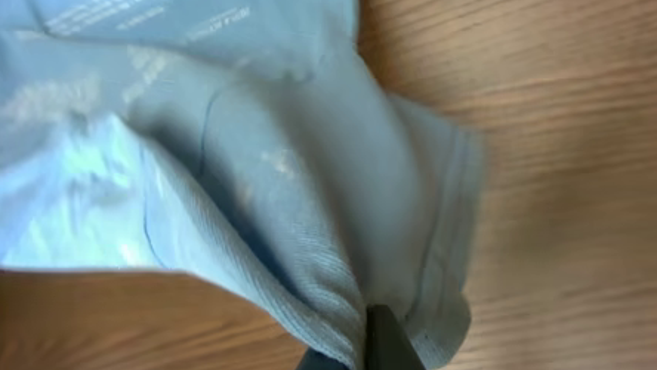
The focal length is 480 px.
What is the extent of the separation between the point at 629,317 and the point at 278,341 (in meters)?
0.300

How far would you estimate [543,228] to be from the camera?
14.35 inches

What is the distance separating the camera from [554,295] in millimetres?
370

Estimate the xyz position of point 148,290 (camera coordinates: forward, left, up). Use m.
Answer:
(0.514, 0.184, -0.108)

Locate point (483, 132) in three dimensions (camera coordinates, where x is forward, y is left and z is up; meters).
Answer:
(0.368, -0.122, 0.041)

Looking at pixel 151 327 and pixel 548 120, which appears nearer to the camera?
pixel 548 120

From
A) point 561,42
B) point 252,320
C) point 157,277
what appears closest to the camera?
point 561,42

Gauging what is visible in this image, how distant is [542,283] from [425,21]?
0.226 m

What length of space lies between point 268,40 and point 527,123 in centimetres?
22.2

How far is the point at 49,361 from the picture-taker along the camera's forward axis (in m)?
0.584

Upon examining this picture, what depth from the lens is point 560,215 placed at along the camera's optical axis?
35.9cm

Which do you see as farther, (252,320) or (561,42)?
(252,320)

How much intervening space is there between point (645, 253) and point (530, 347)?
0.115m

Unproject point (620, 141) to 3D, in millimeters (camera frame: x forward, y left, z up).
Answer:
(334, -214, 32)

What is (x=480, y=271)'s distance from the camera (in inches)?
15.27

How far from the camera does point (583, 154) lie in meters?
0.345

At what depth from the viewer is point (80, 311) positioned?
553mm

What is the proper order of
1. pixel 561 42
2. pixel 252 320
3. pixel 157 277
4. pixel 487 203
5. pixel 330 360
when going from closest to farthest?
pixel 330 360 → pixel 561 42 → pixel 487 203 → pixel 252 320 → pixel 157 277

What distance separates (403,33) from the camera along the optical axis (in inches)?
14.83

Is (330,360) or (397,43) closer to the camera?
(330,360)

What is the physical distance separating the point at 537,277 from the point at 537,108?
0.132 meters

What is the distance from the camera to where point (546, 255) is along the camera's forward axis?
367mm

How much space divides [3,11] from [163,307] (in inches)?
14.00
